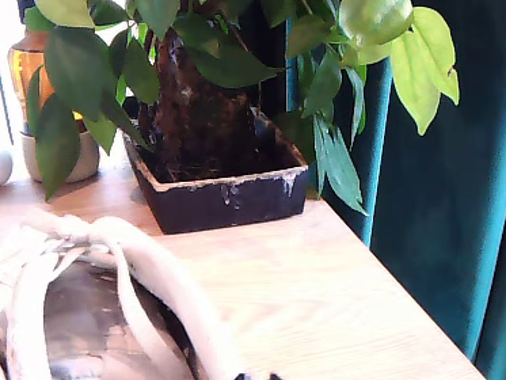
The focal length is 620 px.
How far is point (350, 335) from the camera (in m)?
0.360
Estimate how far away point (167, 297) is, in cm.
25.0
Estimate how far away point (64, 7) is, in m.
0.393
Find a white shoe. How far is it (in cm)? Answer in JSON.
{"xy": [92, 334], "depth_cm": 25.1}
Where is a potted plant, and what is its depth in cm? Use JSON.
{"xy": [357, 34], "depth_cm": 37.4}
